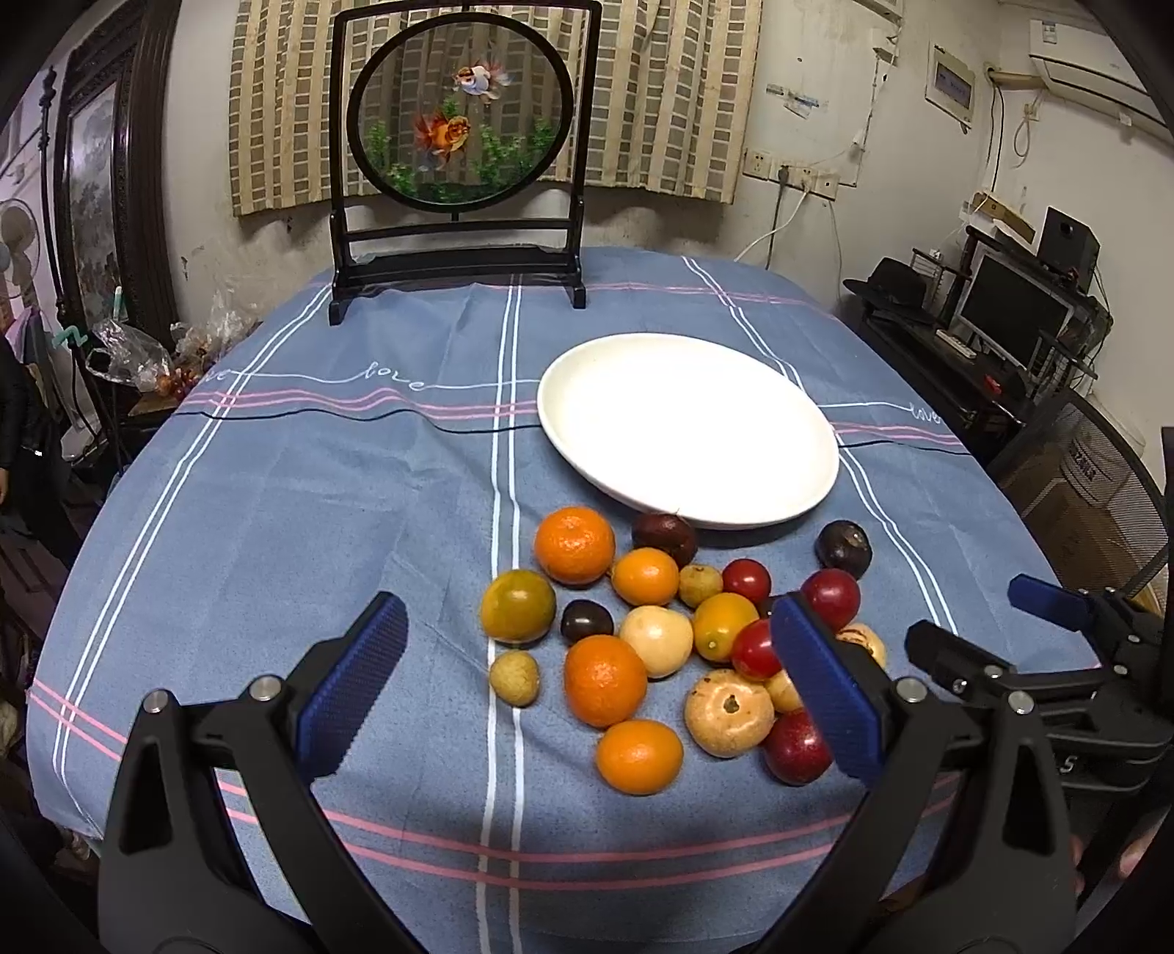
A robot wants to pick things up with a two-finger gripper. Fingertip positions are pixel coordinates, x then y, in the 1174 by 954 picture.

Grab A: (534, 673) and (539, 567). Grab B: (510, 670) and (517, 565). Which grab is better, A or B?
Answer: B

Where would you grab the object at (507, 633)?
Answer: [[462, 618], [575, 609]]

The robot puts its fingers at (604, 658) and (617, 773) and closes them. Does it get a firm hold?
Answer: No

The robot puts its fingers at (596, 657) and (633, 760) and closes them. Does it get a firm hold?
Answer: No

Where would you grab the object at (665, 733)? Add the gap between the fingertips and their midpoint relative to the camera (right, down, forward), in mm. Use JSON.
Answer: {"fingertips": [[555, 659], [680, 786]], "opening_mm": 90, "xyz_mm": [14, 122, 189]}

